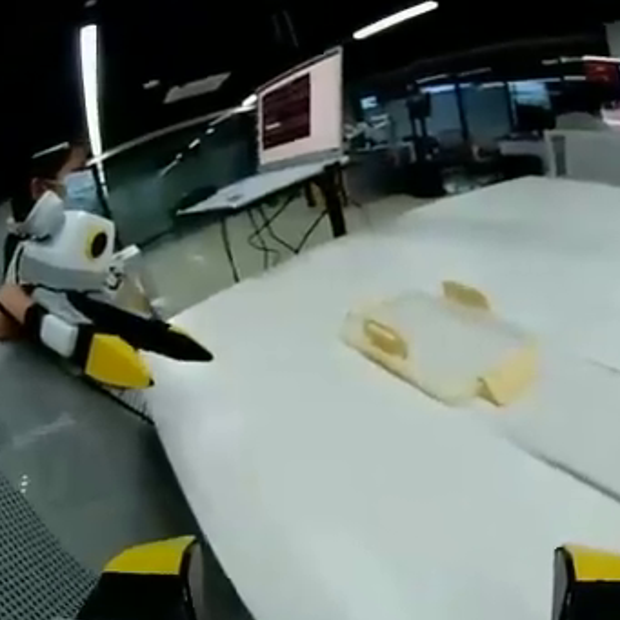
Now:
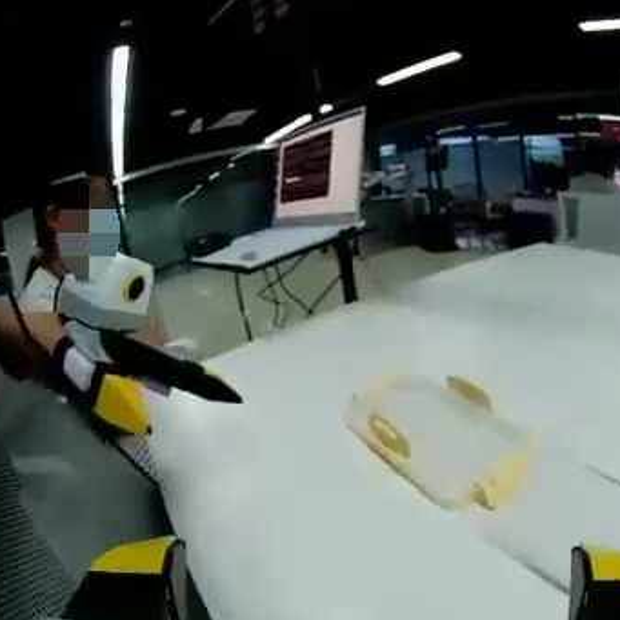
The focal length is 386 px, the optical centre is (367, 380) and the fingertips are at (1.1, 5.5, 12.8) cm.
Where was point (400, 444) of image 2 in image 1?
[398, 345]
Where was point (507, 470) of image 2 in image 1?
[513, 367]
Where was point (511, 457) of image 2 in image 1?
[516, 355]
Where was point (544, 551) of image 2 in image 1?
[555, 446]
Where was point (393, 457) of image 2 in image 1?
[391, 361]
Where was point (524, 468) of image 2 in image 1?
[531, 365]
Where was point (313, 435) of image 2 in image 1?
[307, 352]
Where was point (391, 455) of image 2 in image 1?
[389, 359]
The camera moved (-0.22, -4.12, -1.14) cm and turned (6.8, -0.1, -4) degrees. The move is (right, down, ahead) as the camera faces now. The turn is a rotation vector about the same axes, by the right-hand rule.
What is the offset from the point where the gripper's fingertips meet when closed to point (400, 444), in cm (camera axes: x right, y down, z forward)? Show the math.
Same point in image 1: (398, 345)
Lens distortion: small
With the camera's turn undone = (398, 345) rotated by (-6.8, 0.1, 4) degrees = (399, 393)
Parallax in y = 393 − 444 = -51 px
Pixels from centre = 393 − 380 = 13 px
Depth = (focal length × move down − pixels from centre × move ahead) / parallax = (386 × (-4.12) − 13 × (-1.14)) / (-51) = (-1590.32 − (-14.82)) / (-51) = -1575.5 / (-51) = 30.9 cm
Right of the camera = (x − centre x) × depth / focal length = (400 − 367) × 30.9 / 386 = 2.6 cm
Down from the camera = (y − centre y) × depth / focal length = (444 − 380) × 30.9 / 386 = 5.1 cm
Offset = (right, down, depth) − fingertips = (2.6, 5.1, 30.9) − (1.1, 5.5, 12.8) = (1.5, -0.4, 18.1) cm
Is that point where the fingertips would close? no
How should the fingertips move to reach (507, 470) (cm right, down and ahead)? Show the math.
Same point in image 1: (513, 367)
Lens distortion: too large to triangulate
Estimated depth ≈ 29.6 cm
Right of the camera ≈ 11.5 cm
Down from the camera ≈ 7.4 cm
Offset = (right, down, depth) − fingertips = (11.5, 7.4, 29.6) − (1.1, 5.5, 12.8) = (10.4, 1.9, 16.8) cm
Is that point where the fingertips would close? no
